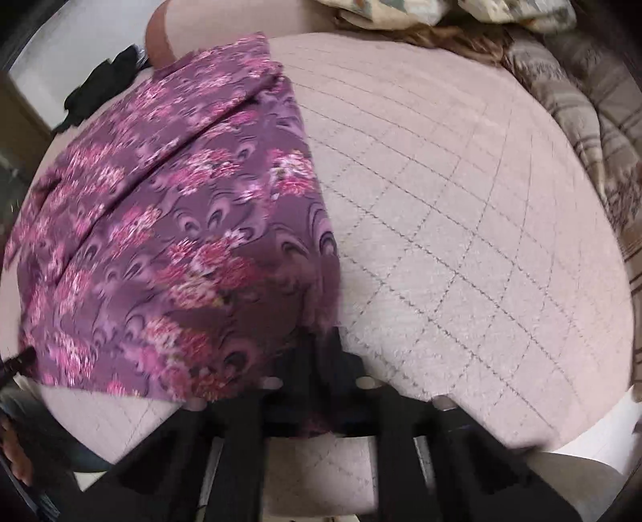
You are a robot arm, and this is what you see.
closer to camera (the surface at column 152, row 284 vs the surface at column 386, row 66):
The surface at column 152, row 284.
closer to camera (the surface at column 382, row 205 vs the surface at column 449, row 412):
The surface at column 449, row 412.
closer to camera (the surface at column 493, row 105 vs the surface at column 435, row 153):
The surface at column 435, row 153.
